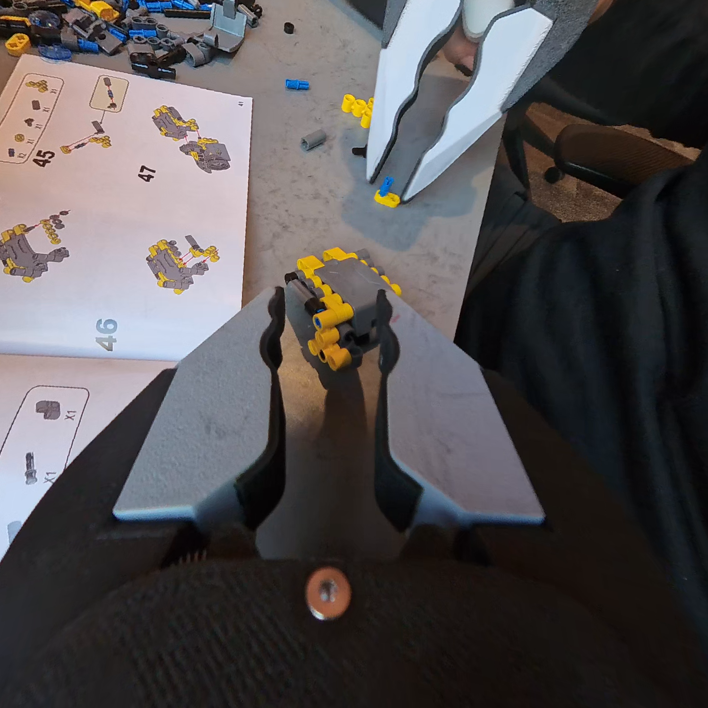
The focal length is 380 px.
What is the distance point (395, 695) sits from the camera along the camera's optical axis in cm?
4.5

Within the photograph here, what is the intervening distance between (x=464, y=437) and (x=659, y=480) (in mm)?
144

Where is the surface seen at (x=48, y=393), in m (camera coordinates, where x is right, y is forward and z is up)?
(-0.105, 0.126, -0.013)

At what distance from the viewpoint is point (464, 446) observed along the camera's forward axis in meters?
0.077

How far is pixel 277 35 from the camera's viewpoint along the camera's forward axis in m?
0.261

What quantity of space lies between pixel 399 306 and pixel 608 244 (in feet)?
0.585

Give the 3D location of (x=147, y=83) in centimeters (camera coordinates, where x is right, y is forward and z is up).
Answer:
(-12.3, 20.7, 16.1)

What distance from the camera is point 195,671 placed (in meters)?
0.045

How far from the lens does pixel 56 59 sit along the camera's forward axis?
7.56 inches

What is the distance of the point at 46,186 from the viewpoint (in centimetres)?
15.9

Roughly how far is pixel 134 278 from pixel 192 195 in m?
0.058

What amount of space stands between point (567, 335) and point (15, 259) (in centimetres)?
26.3

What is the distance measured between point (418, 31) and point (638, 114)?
0.223m

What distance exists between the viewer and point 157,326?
0.495 ft

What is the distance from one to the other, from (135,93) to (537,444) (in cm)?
26.4

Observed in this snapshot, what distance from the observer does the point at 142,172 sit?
0.181 meters

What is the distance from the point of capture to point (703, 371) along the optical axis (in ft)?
0.555

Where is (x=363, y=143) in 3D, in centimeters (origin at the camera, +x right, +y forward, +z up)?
(0.6, 24.3, 14.1)
